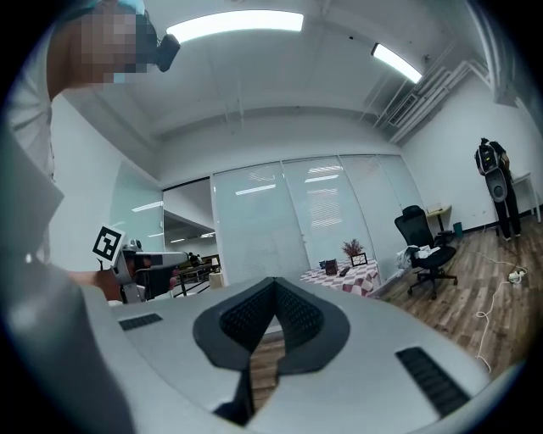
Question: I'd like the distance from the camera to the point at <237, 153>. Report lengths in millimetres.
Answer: 1918

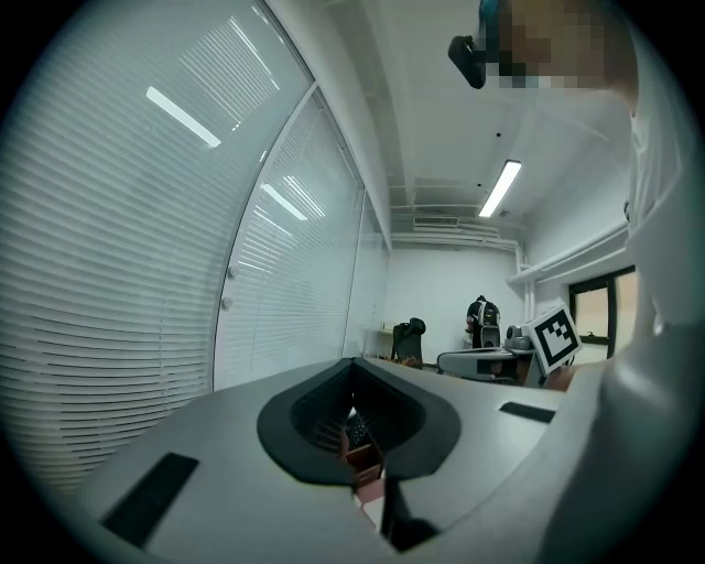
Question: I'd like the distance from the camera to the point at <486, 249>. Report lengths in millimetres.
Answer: 3169

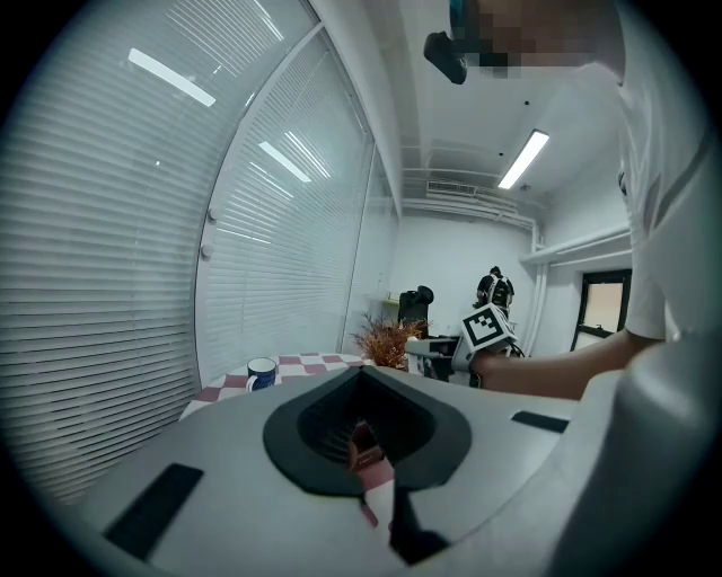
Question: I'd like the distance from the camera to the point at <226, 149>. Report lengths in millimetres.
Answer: 319

